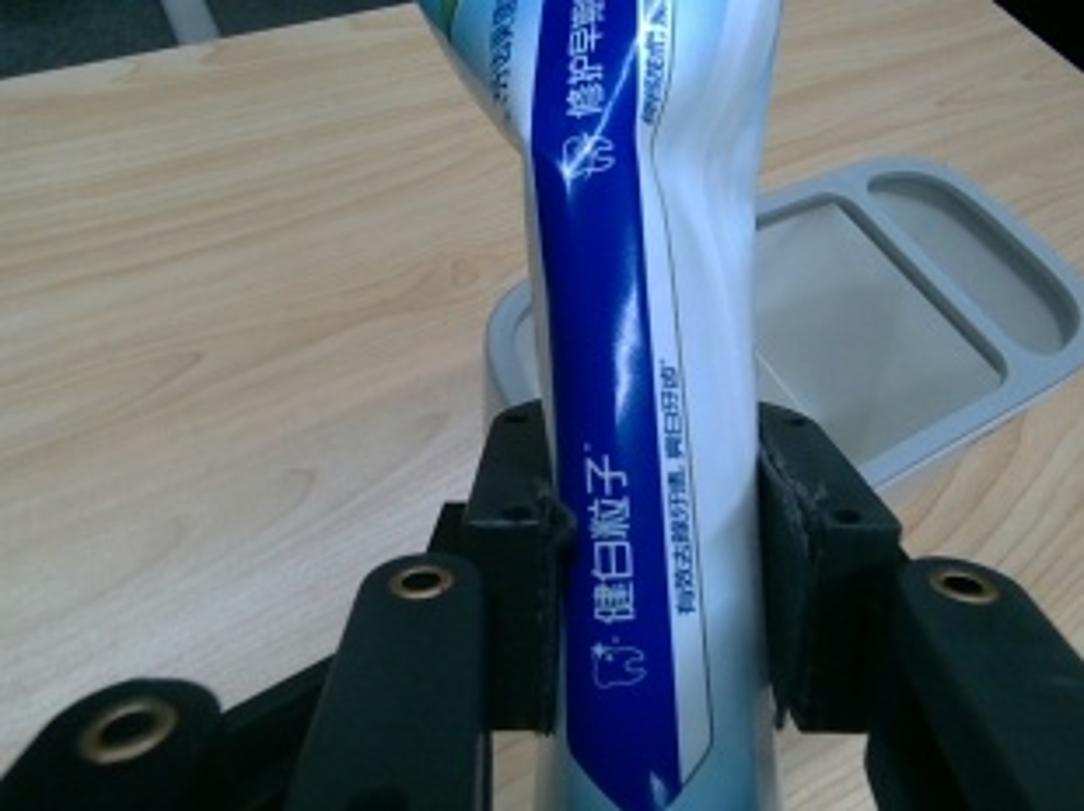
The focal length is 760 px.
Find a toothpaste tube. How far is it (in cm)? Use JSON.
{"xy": [617, 82], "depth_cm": 8.2}
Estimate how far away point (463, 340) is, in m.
0.295
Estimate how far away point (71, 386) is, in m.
0.260
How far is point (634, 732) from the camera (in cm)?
8.0
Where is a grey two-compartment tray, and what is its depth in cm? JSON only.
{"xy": [924, 316], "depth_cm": 18.8}
